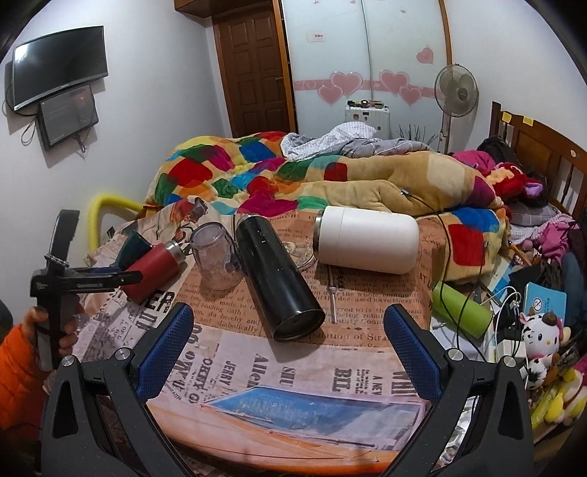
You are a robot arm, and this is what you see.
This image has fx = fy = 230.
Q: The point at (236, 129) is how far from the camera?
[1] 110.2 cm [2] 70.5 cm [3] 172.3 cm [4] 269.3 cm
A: [4]
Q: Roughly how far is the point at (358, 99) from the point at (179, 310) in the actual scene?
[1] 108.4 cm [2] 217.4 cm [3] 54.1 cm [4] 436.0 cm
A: [2]
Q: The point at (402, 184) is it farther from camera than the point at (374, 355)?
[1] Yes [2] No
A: [1]
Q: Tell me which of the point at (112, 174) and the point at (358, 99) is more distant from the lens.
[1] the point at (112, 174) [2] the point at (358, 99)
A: [2]
